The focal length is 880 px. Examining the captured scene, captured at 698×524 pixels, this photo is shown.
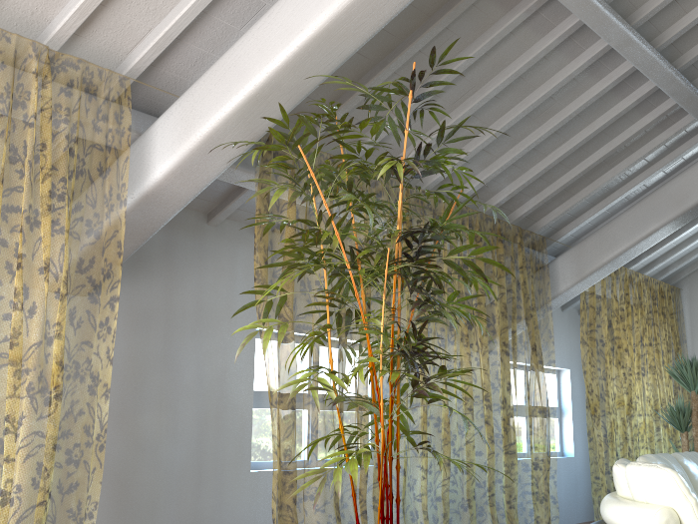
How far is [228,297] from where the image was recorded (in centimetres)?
585

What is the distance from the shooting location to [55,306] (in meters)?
9.11

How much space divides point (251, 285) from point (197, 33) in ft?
6.83

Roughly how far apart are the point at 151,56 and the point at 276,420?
7613 mm

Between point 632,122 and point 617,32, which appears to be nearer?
point 617,32

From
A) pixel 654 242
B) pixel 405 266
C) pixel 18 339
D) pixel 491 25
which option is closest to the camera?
pixel 405 266

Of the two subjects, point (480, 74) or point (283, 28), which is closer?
point (283, 28)

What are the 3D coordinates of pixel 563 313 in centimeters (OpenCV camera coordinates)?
(238, 57, 969)

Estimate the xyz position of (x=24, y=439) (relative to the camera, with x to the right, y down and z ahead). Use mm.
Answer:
(-3053, 1667, 8697)

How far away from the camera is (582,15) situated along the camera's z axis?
16.0ft

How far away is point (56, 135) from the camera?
9.69 metres

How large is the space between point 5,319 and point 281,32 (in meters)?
6.44

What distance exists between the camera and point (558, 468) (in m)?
9.15

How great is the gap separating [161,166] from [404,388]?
158 cm

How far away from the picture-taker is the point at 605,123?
641 centimetres

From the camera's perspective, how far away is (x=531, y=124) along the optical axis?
6.20m

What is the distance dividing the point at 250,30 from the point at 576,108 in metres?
2.90

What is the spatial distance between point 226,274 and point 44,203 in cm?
1051

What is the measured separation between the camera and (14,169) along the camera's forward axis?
9721 millimetres

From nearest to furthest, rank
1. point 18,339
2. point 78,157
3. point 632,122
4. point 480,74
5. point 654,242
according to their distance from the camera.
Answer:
1. point 480,74
2. point 632,122
3. point 654,242
4. point 78,157
5. point 18,339

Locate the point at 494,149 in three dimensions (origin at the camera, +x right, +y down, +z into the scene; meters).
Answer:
(1.05, -0.82, 6.31)

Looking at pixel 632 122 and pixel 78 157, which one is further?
pixel 78 157

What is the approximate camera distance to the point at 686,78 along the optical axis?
21.0 ft
